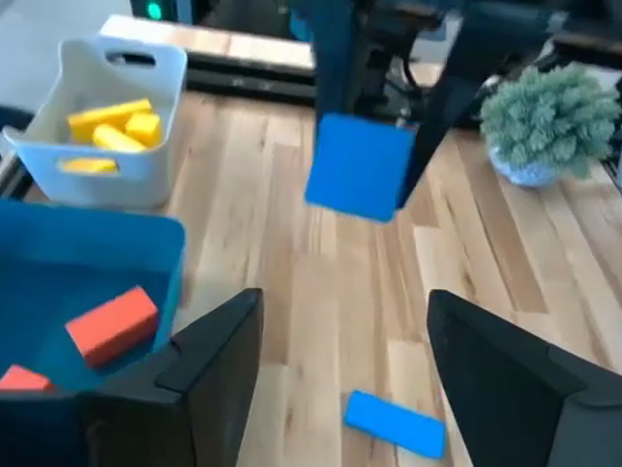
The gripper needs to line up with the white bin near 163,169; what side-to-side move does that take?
15.7 cm left
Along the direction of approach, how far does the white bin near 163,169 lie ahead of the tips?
30.5 cm
